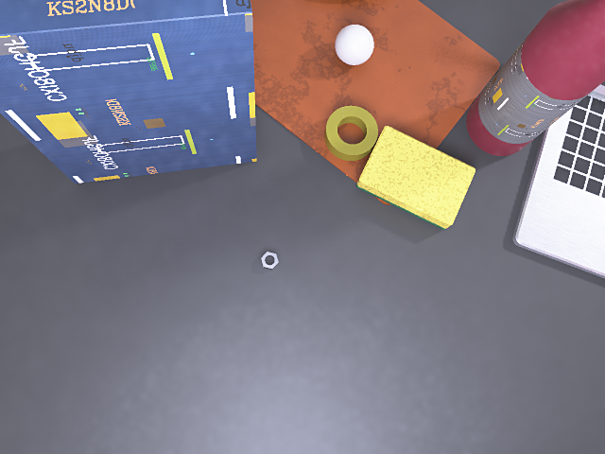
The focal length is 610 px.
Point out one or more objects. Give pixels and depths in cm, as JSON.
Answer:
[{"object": "box", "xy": [111, 78], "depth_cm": 43.2}, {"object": "ball", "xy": [354, 44], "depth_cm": 64.7}, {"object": "sponge", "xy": [416, 178], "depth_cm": 63.4}]

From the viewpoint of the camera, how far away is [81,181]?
63.3 cm

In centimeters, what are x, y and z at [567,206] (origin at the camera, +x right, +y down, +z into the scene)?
(29.0, -2.2, 65.6)

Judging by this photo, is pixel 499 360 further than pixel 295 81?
No

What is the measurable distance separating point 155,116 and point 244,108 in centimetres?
7.3

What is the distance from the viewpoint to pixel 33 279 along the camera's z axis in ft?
2.018

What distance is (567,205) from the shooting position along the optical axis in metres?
0.656

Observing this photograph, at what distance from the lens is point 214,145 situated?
58.9 cm

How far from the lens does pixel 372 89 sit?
2.236ft

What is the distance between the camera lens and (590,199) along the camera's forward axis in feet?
2.163

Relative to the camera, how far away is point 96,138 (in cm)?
53.2

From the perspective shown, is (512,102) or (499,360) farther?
(499,360)

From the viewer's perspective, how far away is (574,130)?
0.675 meters

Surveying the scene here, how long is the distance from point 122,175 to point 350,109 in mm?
249

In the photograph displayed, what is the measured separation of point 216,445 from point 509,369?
1.004ft

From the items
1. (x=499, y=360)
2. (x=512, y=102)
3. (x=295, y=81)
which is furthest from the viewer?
(x=295, y=81)

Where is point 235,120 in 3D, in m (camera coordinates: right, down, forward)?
(-0.059, -0.094, 0.538)

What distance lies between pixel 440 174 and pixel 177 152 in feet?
0.890
